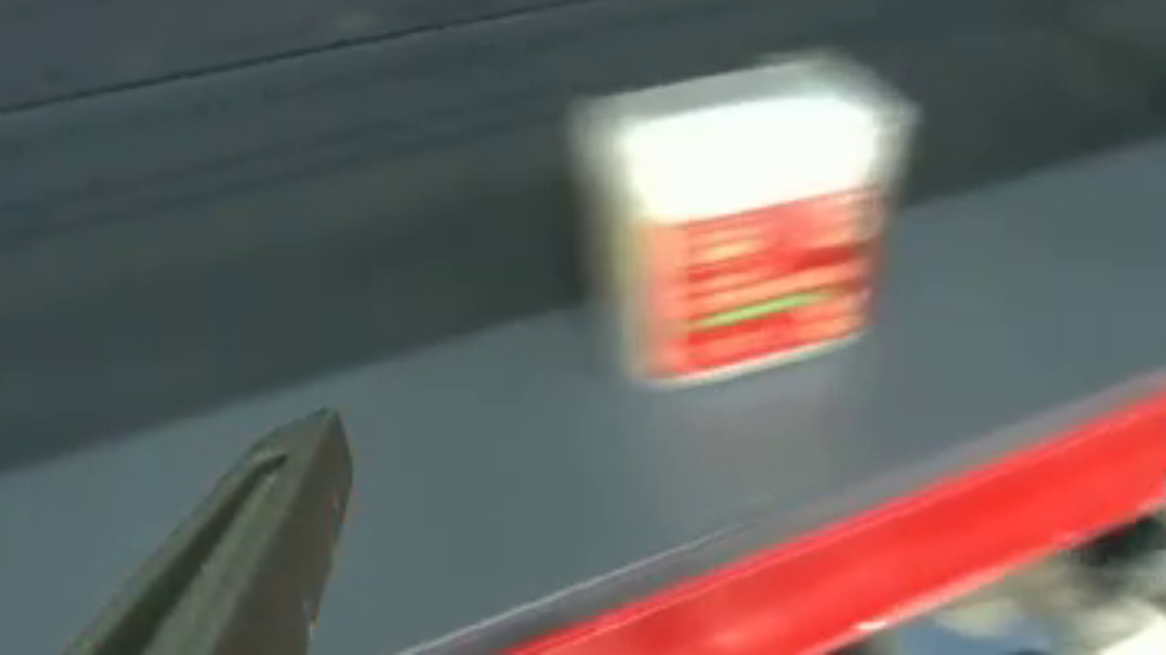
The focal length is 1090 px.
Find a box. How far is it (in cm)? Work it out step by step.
Location: (742, 159)
Endpoints: (726, 72), (786, 359)
Apparent span = √((786 - 726)² + (359 - 72)²) = 293 px
Physical span ≈ 9.9 cm
Depth = focal length · physical span / apparent span = 1090 · 9.9 / 293 = 36.8 cm
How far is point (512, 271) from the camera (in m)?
0.45
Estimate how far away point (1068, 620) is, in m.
0.79
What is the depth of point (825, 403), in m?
0.38
